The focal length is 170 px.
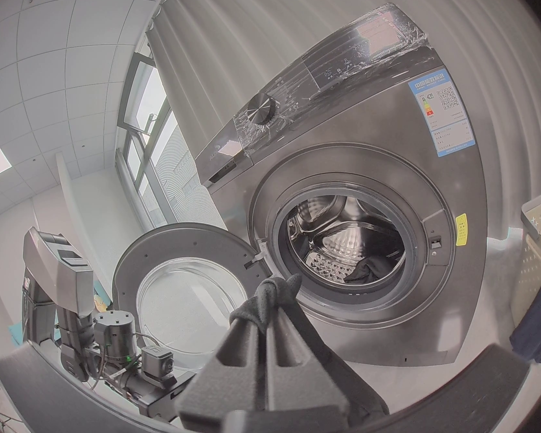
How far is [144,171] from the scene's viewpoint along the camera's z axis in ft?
7.365

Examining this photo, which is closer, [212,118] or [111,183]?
[212,118]

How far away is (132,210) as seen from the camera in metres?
2.927

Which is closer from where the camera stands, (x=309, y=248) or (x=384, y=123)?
(x=384, y=123)

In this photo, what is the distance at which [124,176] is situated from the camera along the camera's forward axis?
2.714 m

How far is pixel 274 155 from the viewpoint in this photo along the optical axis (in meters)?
0.315

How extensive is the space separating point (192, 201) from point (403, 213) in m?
2.134

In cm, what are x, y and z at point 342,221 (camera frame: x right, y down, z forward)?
(26.6, 2.0, 60.4)

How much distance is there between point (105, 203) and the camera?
8.304ft

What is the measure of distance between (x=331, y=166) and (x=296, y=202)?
10.1cm

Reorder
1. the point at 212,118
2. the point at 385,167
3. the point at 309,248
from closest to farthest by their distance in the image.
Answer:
the point at 385,167 < the point at 309,248 < the point at 212,118

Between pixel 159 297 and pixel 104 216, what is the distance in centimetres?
372.4

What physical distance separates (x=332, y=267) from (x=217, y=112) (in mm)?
1079

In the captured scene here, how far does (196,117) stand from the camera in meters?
1.041

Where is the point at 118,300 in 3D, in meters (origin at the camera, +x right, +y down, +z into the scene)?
(-0.393, 0.226, 0.311)

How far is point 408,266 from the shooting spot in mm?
257

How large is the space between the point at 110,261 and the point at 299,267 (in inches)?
145.14

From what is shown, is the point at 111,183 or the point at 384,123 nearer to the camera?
the point at 384,123

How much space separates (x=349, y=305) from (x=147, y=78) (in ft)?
9.954

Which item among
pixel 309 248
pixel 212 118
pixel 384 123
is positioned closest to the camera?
pixel 384 123

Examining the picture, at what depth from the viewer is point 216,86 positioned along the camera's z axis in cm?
85.5

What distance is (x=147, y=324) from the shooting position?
330mm

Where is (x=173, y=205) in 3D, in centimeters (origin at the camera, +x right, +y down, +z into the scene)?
(-147.3, -17.0, 232.1)
